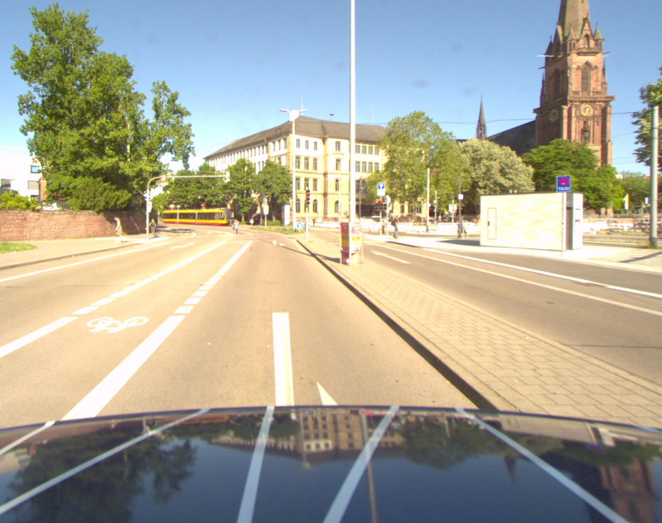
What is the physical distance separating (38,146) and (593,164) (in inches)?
3910

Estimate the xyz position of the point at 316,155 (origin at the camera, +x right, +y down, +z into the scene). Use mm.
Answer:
(-3667, -23073, 78439)

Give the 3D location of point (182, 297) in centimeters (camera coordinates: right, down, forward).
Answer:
(-332, 80, 778)

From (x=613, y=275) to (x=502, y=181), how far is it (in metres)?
65.1

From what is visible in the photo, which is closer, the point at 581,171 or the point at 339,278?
the point at 339,278

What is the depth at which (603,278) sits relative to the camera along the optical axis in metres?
11.8

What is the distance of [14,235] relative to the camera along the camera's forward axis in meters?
21.7

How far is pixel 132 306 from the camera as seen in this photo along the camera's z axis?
690 centimetres

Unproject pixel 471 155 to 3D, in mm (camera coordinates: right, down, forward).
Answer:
(23979, -19108, 68415)

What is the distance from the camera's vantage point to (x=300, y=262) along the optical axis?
13.7 m

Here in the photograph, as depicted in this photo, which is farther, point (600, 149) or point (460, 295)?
point (600, 149)

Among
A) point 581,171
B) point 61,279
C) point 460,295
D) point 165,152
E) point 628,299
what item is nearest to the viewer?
point 460,295

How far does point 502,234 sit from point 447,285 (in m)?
12.9

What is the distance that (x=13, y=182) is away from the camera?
64.9 meters

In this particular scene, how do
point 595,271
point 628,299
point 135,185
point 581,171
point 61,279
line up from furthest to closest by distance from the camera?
point 581,171 → point 135,185 → point 595,271 → point 61,279 → point 628,299

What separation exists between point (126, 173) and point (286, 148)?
5038 centimetres

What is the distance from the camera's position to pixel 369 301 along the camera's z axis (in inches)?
276

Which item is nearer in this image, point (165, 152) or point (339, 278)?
point (339, 278)

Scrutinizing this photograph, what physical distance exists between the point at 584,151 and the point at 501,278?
92512 millimetres

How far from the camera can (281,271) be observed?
1155cm

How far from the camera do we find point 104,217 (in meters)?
28.8

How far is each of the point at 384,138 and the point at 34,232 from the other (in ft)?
202

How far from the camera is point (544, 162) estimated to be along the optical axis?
86.5m
